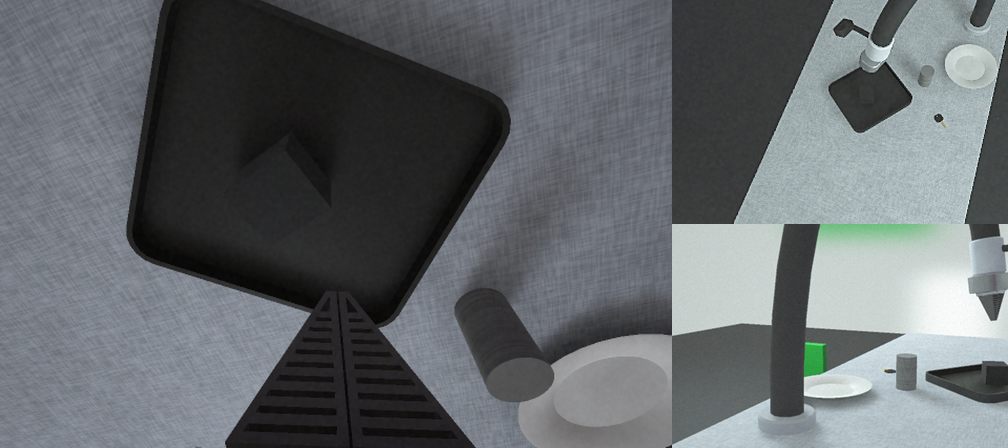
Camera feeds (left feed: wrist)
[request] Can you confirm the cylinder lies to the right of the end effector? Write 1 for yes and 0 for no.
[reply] 1
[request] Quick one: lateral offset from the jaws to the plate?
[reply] 0.255 m right.
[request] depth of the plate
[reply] Approximately 0.328 m.
